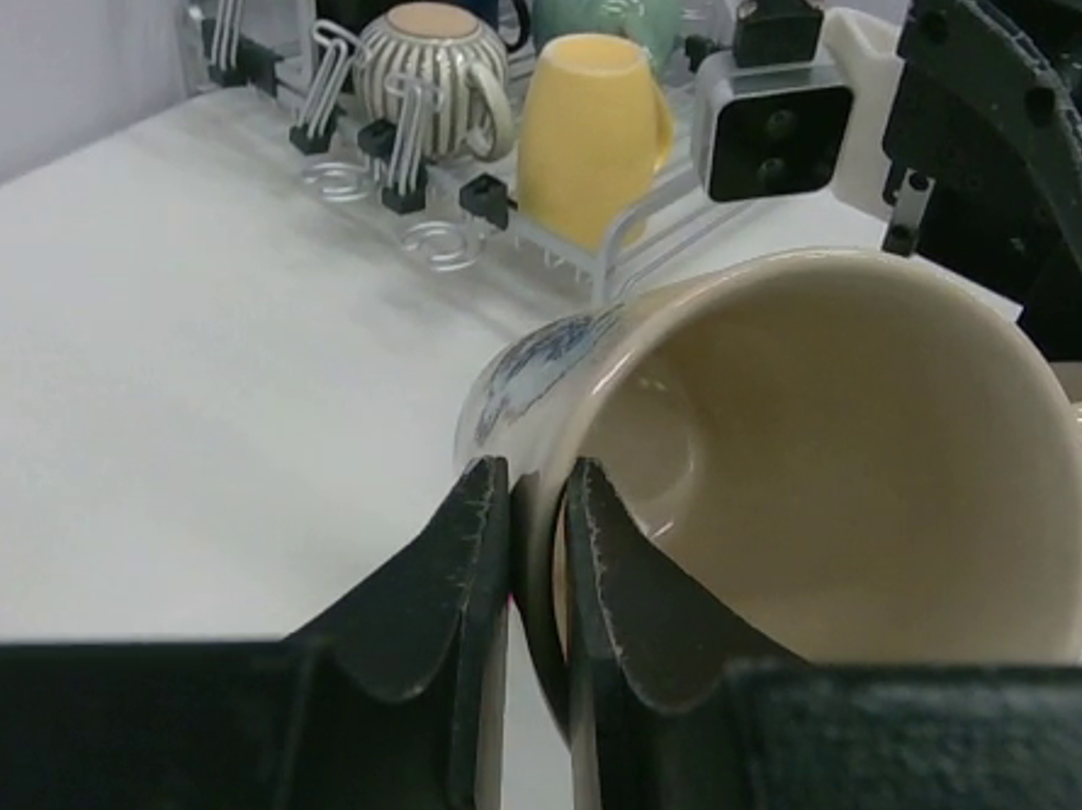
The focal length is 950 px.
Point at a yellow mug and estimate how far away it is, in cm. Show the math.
Pixel: (596, 139)
Endpoints: (566, 237), (622, 41)
Apparent size = sqrt((622 - 566)^2 + (237 - 41)^2) = 204 px
True size: about 11.1 cm
Depth = focal length * true size / apparent size = 950 * 11.1 / 204 = 51.7 cm
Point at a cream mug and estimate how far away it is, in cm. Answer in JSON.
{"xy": [827, 431], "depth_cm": 18.8}
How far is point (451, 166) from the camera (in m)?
0.600
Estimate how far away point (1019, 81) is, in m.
0.201
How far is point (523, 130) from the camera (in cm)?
53.4
